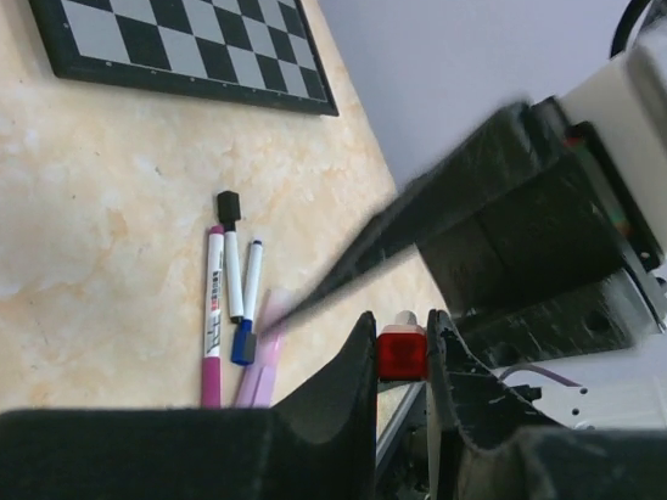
| camera-to-surface at <116, 260> distance | 346 mm. |
| depth of the surface at <157, 252> | 372 mm. |
| closer: the surface at <418, 344> or the surface at <82, 276> | The surface at <418, 344>. |
| the surface at <488, 31> depth estimate | 655 mm. |
| real distance the surface at <157, 252> to the surface at <60, 346> | 89 mm. |
| the surface at <418, 344> distance from the surface at <488, 31> | 637 mm. |
